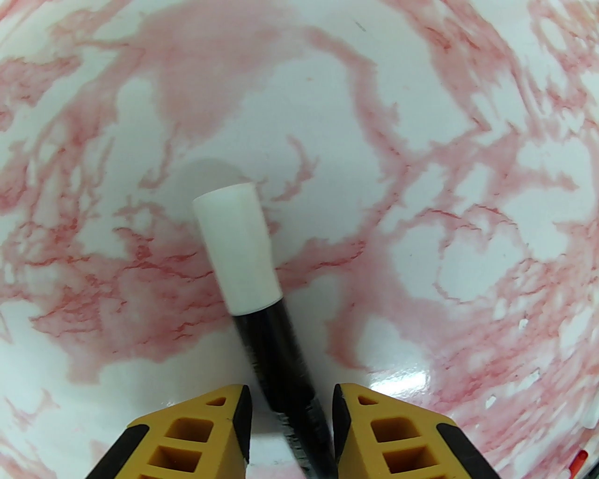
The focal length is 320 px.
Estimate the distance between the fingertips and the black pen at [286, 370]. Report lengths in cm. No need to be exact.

2 centimeters

